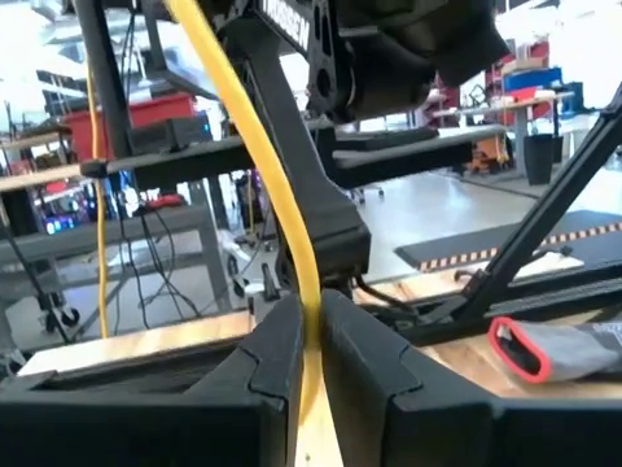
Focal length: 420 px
### In this picture, how far from the camera is the spot at (428, 374)?
That's 64 mm.

### Is the spot at (287, 382) in excess of 30 mm from the lens? (Y/N)
Y

### Is the camera more than 1000 mm away from the spot at (192, 331)? (Y/N)
N

